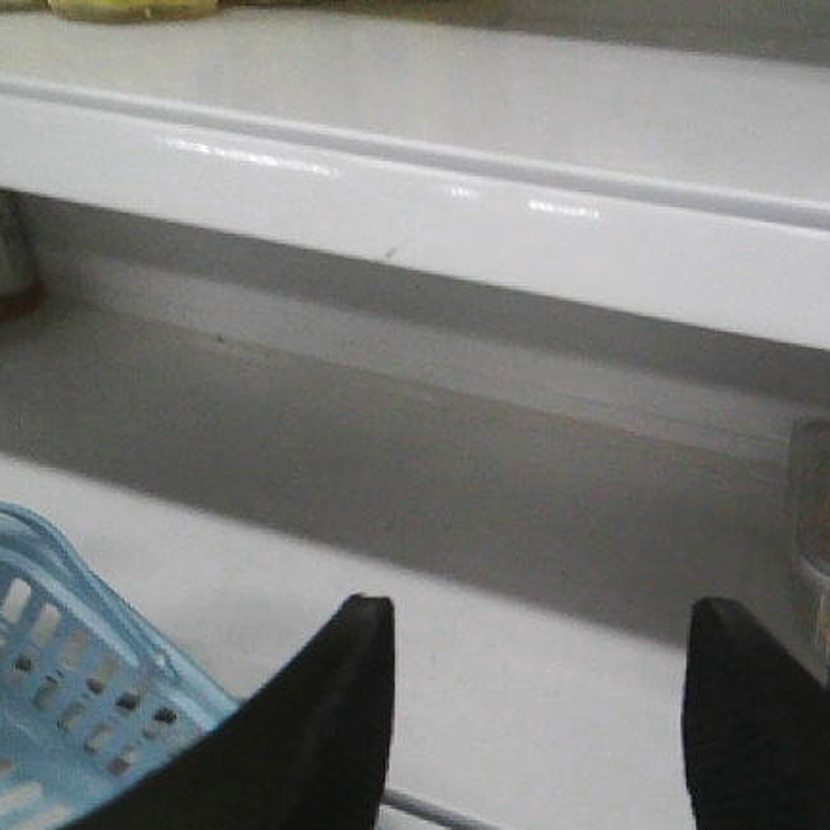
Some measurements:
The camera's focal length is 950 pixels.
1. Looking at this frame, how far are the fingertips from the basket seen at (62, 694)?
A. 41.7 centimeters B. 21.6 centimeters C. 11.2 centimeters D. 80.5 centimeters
A. 41.7 centimeters
